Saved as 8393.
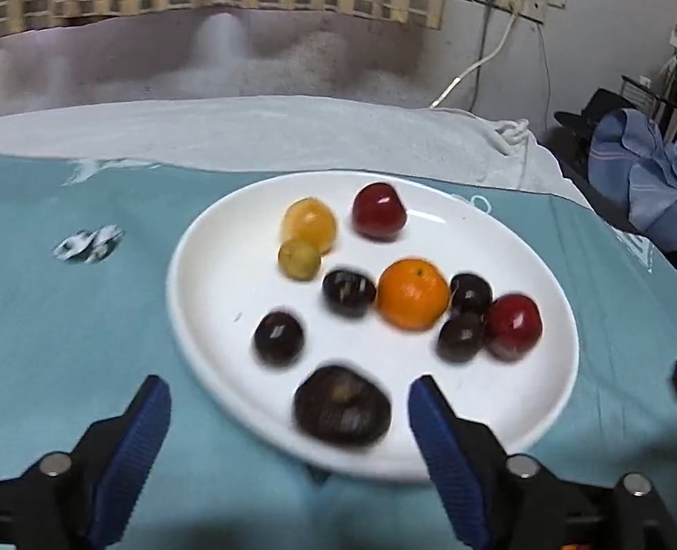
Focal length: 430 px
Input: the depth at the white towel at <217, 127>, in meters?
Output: Roughly 0.462 m.
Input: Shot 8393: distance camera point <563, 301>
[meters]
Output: Roughly 0.263 m.
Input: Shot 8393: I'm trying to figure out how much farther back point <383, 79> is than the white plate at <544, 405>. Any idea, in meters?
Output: Roughly 0.813 m.
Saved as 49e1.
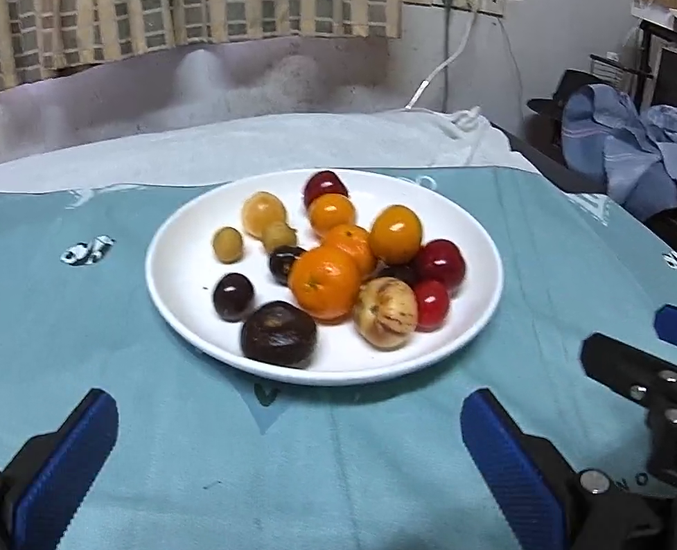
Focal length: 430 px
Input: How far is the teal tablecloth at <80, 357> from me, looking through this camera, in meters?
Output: Roughly 0.239 m.
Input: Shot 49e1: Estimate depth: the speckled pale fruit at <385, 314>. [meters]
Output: Roughly 0.245 m.
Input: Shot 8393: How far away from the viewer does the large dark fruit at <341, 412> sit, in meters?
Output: Roughly 0.178 m.
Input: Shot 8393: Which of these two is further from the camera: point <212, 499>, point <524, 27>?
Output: Point <524, 27>.
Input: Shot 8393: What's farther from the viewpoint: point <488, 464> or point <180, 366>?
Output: Point <180, 366>.
